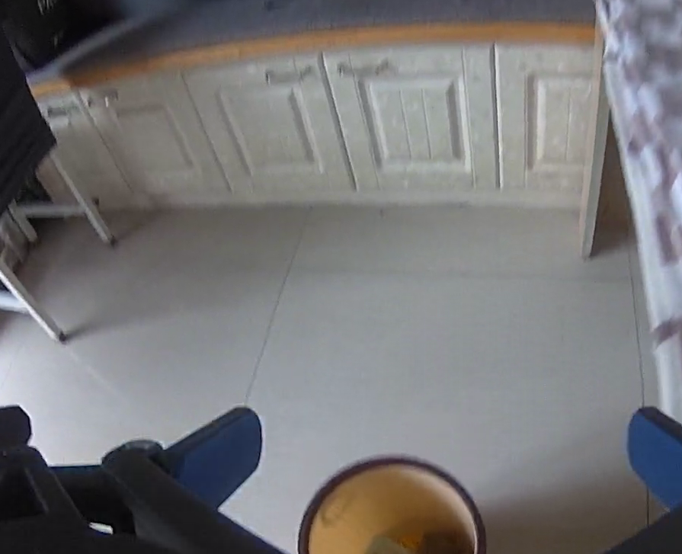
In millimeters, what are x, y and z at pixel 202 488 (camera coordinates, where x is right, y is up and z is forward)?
(-29, -42, 106)

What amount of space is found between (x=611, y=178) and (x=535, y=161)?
190mm

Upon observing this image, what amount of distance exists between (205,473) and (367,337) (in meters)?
1.044

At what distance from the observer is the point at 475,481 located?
905mm

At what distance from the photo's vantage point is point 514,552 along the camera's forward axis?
31.82 inches

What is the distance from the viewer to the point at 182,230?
1502 millimetres

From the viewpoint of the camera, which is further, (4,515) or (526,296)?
(526,296)

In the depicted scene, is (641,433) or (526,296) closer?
(641,433)

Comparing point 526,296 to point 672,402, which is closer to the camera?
point 672,402

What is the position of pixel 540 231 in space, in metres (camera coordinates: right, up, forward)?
(0.442, 0.103, 1.207)

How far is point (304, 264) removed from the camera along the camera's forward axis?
1.315 metres

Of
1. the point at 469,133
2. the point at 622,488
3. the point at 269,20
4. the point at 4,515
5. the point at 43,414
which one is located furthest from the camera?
the point at 43,414

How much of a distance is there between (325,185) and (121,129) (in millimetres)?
559

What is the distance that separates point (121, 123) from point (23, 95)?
0.279 metres

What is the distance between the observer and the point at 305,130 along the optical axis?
4.044ft

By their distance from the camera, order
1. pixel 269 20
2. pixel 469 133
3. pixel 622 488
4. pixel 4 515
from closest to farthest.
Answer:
1. pixel 4 515
2. pixel 622 488
3. pixel 269 20
4. pixel 469 133

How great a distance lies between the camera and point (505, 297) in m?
1.121

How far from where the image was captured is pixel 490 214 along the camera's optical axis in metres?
1.274

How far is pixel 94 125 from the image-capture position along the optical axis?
135.7cm

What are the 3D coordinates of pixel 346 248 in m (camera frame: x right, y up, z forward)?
(0.012, 0.065, 1.316)

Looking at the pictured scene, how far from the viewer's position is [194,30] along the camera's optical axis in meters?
1.120

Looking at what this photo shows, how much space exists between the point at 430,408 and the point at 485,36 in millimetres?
680

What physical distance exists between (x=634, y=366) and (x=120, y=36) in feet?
4.441
